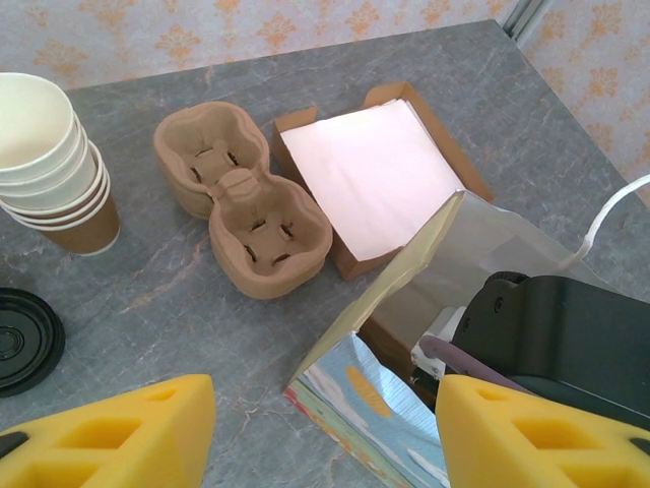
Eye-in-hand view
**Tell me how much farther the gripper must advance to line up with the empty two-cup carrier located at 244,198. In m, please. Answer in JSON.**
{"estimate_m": 0.303}

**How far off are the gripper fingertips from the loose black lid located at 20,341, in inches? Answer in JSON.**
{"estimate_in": 14.8}

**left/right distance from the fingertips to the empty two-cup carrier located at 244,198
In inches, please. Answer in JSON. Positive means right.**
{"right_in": -3.2}

